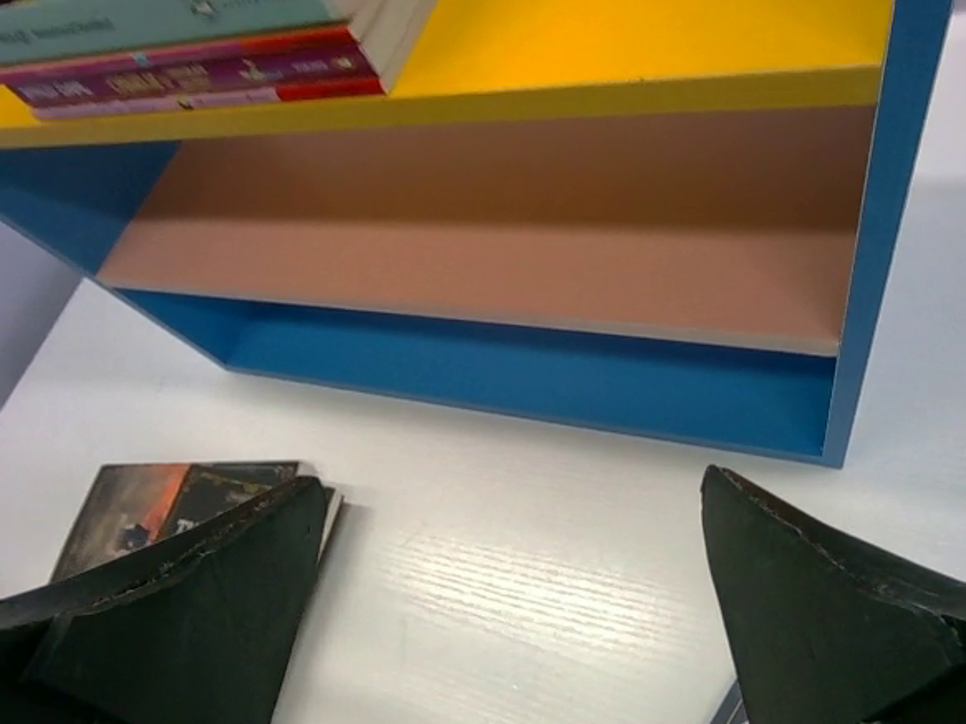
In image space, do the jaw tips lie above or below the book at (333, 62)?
below
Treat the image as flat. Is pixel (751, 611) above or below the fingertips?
below
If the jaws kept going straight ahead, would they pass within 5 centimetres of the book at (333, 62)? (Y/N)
N
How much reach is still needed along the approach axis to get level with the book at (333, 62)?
13.6 centimetres
